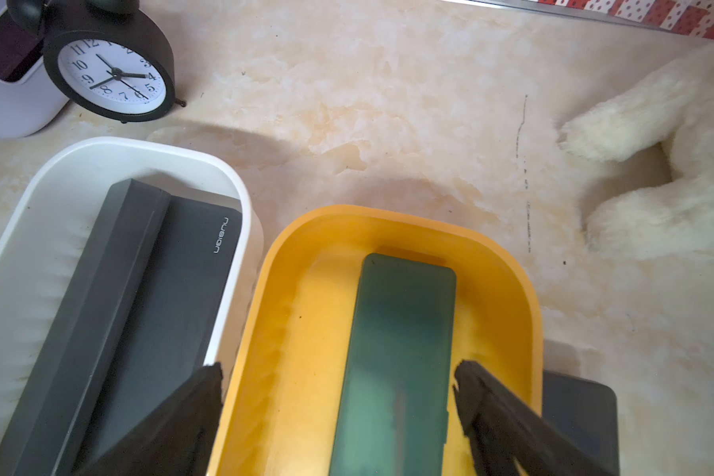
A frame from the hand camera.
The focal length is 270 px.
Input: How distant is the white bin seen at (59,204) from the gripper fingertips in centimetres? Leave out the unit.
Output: 24.3
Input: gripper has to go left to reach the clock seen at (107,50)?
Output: yes
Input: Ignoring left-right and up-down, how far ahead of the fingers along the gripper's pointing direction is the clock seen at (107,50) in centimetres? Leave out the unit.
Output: 18.6
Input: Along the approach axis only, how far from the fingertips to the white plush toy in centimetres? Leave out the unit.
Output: 11.2
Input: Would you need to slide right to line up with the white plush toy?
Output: yes
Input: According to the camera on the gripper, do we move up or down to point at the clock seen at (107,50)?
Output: up
